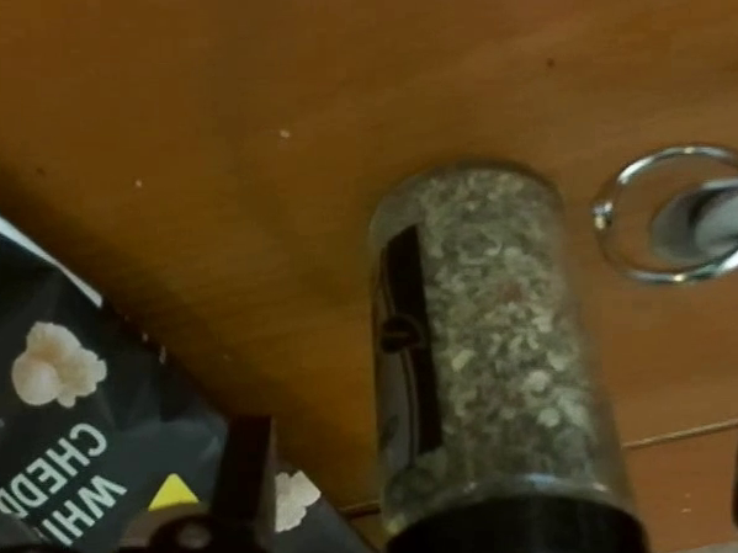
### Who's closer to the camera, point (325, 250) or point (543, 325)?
Point (543, 325).

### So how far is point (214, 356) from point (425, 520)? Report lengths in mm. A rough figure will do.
About 101 mm.

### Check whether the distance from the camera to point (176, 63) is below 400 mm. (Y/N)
Y.

